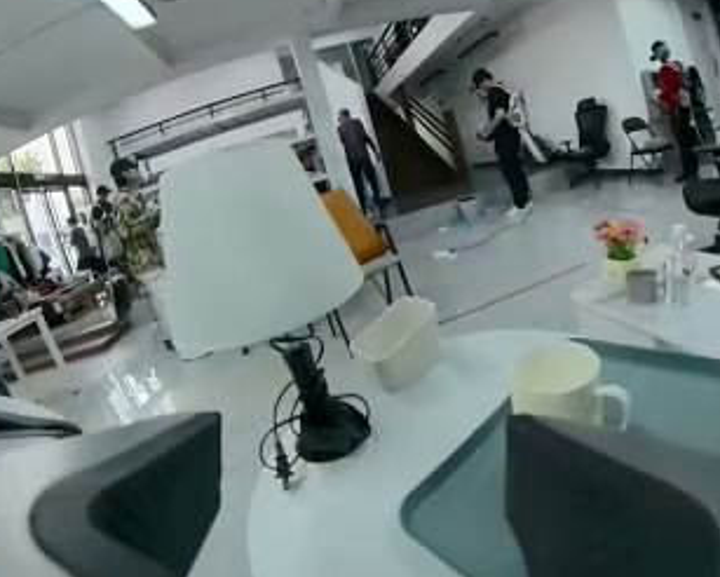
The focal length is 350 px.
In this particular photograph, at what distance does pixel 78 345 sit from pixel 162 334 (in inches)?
41.52

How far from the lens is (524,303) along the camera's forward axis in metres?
1.919

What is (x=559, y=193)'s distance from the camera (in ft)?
13.071

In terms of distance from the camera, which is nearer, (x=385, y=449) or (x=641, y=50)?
(x=385, y=449)

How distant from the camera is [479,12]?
12.297ft

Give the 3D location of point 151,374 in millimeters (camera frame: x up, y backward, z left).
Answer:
(-684, -2476, 1579)

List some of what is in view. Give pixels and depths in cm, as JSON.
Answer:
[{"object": "cup", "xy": [557, 385], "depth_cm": 27.7}]

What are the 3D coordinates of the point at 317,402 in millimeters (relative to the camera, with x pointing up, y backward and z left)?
(-136, -418, 50)

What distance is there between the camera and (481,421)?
39.8 centimetres

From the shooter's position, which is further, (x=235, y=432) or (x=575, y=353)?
(x=235, y=432)

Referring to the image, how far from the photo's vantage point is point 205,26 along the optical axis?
280.2 cm

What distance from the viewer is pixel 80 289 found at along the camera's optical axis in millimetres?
4346

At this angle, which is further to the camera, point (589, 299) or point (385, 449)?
point (589, 299)

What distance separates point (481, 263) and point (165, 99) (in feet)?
15.933

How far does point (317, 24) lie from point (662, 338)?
412.3cm

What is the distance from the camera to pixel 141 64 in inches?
117.94

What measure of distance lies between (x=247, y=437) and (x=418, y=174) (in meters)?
4.923

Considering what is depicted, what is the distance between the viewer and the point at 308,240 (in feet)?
1.034
